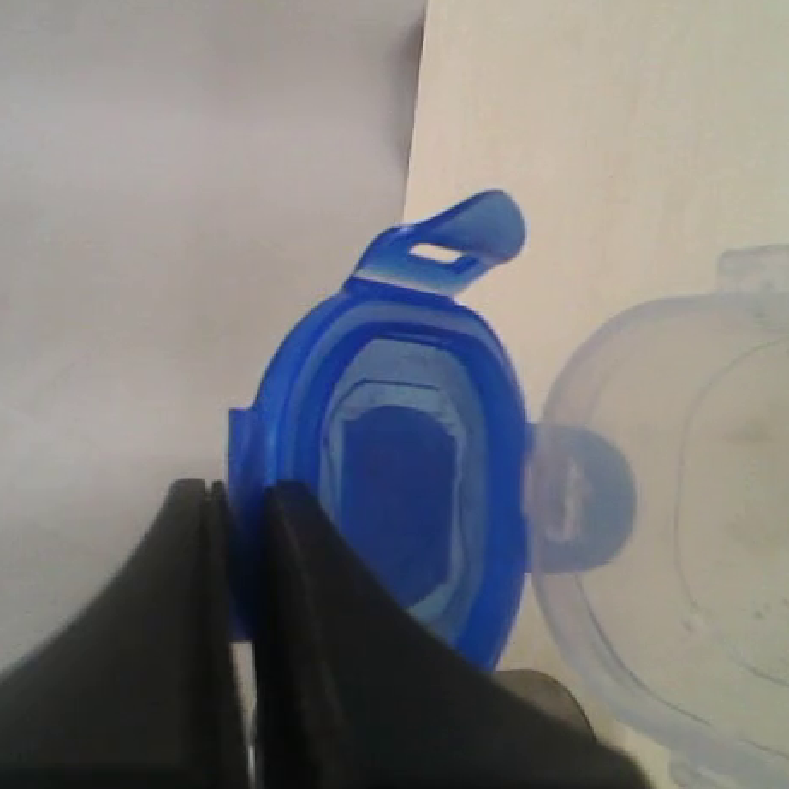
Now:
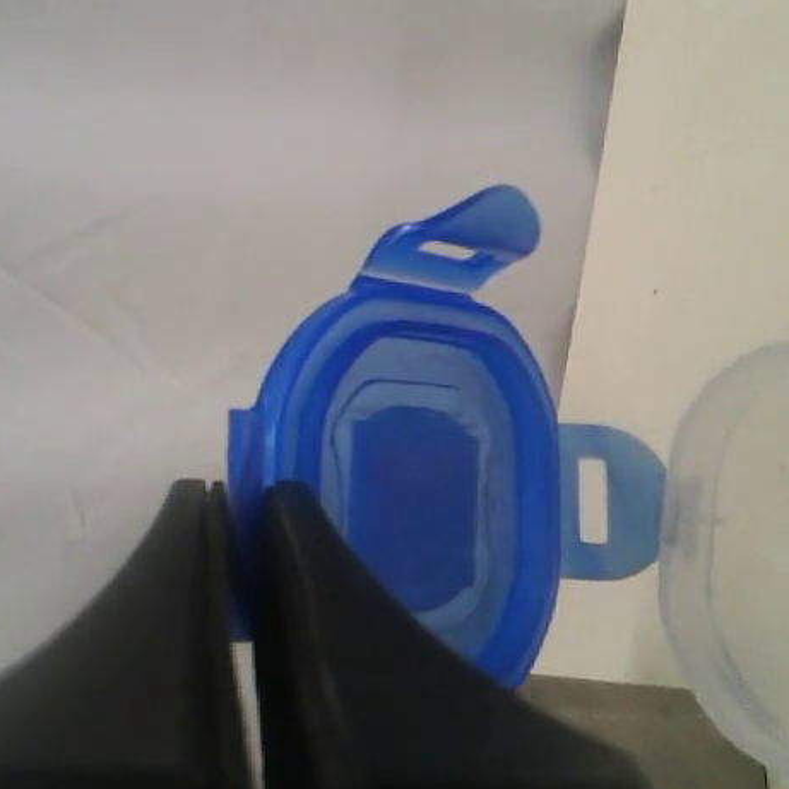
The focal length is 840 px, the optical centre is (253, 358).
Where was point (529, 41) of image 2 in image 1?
[337, 45]
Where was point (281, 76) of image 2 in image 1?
[91, 68]
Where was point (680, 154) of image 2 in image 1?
[482, 154]
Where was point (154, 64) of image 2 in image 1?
out of view
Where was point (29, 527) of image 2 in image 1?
out of view
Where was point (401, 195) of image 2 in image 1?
[222, 196]
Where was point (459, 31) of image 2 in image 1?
[270, 31]
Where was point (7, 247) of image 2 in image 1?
out of view
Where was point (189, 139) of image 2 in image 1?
out of view
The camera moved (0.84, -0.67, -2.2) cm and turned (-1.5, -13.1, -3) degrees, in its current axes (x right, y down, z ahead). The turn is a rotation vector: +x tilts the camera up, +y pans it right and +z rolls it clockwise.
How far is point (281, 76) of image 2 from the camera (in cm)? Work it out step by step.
Match in image 1: (91, 68)
Lens distortion: small
With the camera's turn undone = (91, 68) rotated by (1.5, 13.1, 3) degrees = (300, 45)
Disparity in y = 45 - 76 = -31 px
Pixels from centre = 45 - 358 = -313 px
Depth = (focal length × move down - pixels from centre × move ahead) / disparity = (840 × (-0.67) - (-313) × (-2.2)) / (-31) = (-562.8 - 688.6) / (-31) = -1251.4 / (-31) = 40.4 cm
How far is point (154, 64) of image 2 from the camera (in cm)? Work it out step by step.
Match in image 1: out of view, so can't triangulate
Depth ≈ 39.6 cm
